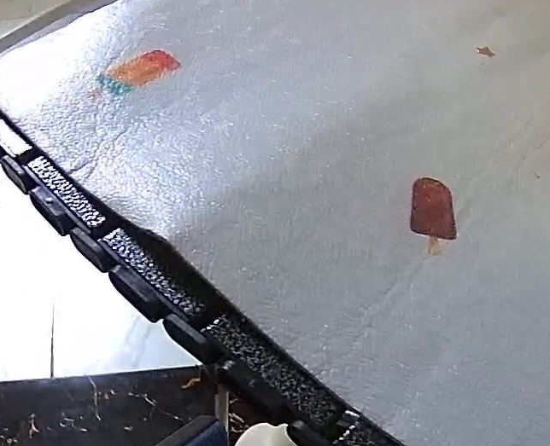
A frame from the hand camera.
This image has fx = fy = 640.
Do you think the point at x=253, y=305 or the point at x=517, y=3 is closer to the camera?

Should be the point at x=253, y=305.

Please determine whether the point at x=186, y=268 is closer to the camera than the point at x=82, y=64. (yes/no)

yes

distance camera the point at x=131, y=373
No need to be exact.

It's roughly 75 cm from the lens.

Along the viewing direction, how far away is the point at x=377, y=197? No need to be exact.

That's 27 cm.

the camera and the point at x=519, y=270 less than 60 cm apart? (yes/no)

yes

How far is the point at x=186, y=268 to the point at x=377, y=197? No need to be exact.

Close to 9 cm.

